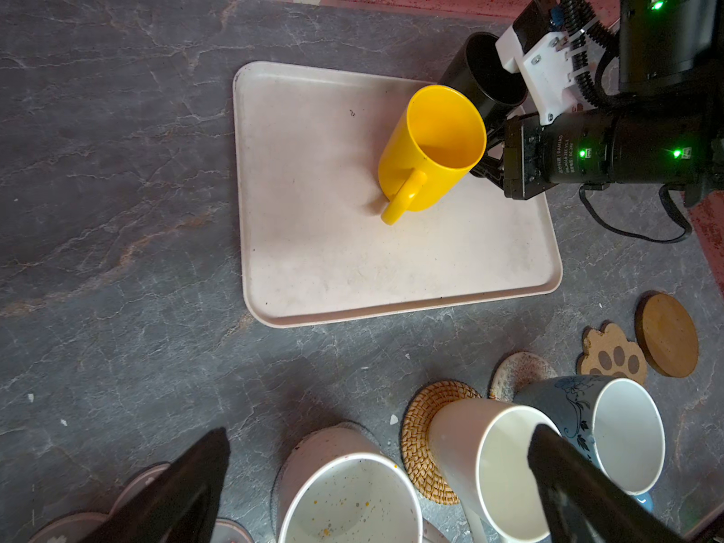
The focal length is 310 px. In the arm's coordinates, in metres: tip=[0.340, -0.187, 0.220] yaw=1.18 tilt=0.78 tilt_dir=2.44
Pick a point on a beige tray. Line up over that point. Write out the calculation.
Beige tray: pixel (329, 266)
Where the gripper would land: (311, 389)
Offset right in the picture ≈ 0.012 m
Offset up in the picture ≈ 0.112 m
Picture right, in the arm's axes = (cos(yaw), sin(yaw)) = (cos(1.18), sin(1.18)) = (0.381, 0.925)
Picture up, in the arm's axes = (-sin(yaw), cos(yaw)) = (-0.925, 0.381)
Move = offset right * picture right + offset up * picture up = 0.012 * (0.381, 0.925) + 0.112 * (-0.925, 0.381) = (-0.099, 0.054) m
Target = tip + move = (0.340, -0.187) + (-0.099, 0.054) = (0.241, -0.133) m
Length of the move = sqrt((-0.099)^2 + 0.054^2) = 0.113 m
Lined up already (within 0.02 m)? 0.113 >= 0.02, so no
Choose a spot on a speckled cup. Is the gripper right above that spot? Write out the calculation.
Speckled cup: pixel (344, 492)
Where the gripper would land: (311, 389)
Offset right in the picture ≈ 0.031 m
Offset up in the picture ≈ -0.079 m
Picture right, in the arm's axes = (cos(yaw), sin(yaw)) = (cos(1.18), sin(1.18)) = (0.381, 0.925)
Picture up, in the arm's axes = (-sin(yaw), cos(yaw)) = (-0.925, 0.381)
Move = offset right * picture right + offset up * picture up = 0.031 * (0.381, 0.925) + (-0.079) * (-0.925, 0.381) = (0.085, -0.001) m
Target = tip + move = (0.340, -0.187) + (0.085, -0.001) = (0.425, -0.188) m
Length of the move = sqrt(0.085^2 + (-0.001)^2) = 0.085 m
Lined up (within 0.02 m)? 0.085 >= 0.02, so no
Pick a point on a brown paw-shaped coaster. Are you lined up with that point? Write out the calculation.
Brown paw-shaped coaster: pixel (613, 357)
Where the gripper would land: (311, 389)
Offset right in the picture ≈ 0.384 m
Offset up in the picture ≈ 0.025 m
Picture right, in the arm's axes = (cos(yaw), sin(yaw)) = (cos(1.18), sin(1.18)) = (0.381, 0.925)
Picture up, in the arm's axes = (-sin(yaw), cos(yaw)) = (-0.925, 0.381)
Move = offset right * picture right + offset up * picture up = 0.384 * (0.381, 0.925) + 0.025 * (-0.925, 0.381) = (0.123, 0.365) m
Target = tip + move = (0.340, -0.187) + (0.123, 0.365) = (0.463, 0.178) m
Length of the move = sqrt(0.123^2 + 0.365^2) = 0.385 m
Lined up (within 0.02 m)? 0.385 >= 0.02, so no
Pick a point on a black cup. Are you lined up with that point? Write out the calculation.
Black cup: pixel (495, 95)
Where the gripper would land: (311, 389)
Offset right in the picture ≈ 0.178 m
Offset up in the picture ≈ 0.289 m
Picture right, in the arm's axes = (cos(yaw), sin(yaw)) = (cos(1.18), sin(1.18)) = (0.381, 0.925)
Picture up, in the arm's axes = (-sin(yaw), cos(yaw)) = (-0.925, 0.381)
Move = offset right * picture right + offset up * picture up = 0.178 * (0.381, 0.925) + 0.289 * (-0.925, 0.381) = (-0.200, 0.275) m
Target = tip + move = (0.340, -0.187) + (-0.200, 0.275) = (0.140, 0.088) m
Length of the move = sqrt((-0.200)^2 + 0.275^2) = 0.340 m
Lined up (within 0.02 m)? 0.340 >= 0.02, so no
